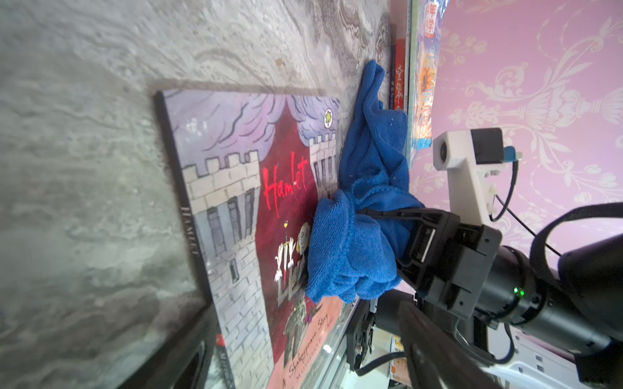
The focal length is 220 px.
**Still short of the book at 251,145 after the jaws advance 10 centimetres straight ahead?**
no

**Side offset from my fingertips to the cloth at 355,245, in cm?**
Estimate: 3.5 centimetres to the right.

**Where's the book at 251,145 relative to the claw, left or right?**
Easy: left.

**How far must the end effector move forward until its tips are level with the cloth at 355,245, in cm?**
Approximately 6.6 centimetres.

